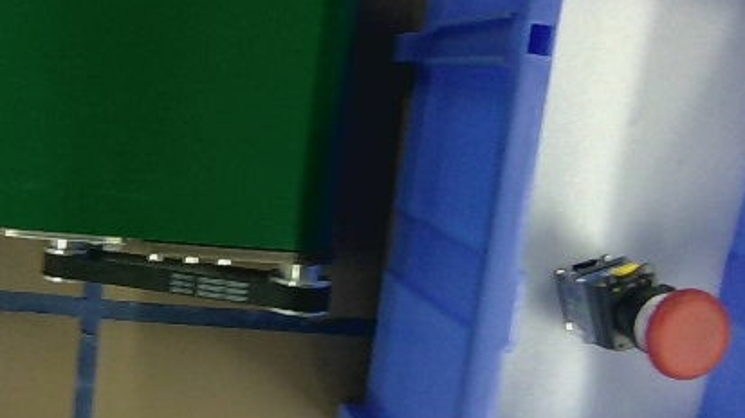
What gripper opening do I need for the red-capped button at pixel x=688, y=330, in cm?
~3.6 cm.
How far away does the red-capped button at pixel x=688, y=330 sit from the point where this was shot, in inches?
~13.4 in.
